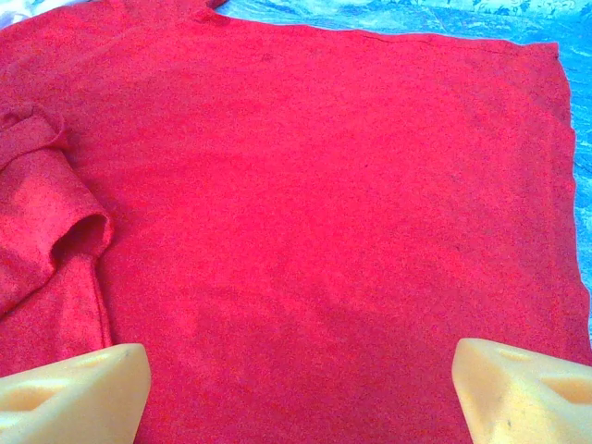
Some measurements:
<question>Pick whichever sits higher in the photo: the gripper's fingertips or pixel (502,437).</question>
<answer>the gripper's fingertips</answer>
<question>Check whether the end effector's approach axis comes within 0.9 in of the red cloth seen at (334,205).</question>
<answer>no</answer>
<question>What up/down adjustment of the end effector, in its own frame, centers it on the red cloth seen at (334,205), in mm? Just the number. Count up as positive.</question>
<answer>-24</answer>
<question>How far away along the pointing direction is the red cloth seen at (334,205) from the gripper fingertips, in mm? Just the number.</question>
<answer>162</answer>
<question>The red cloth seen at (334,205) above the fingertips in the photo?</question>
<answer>yes</answer>
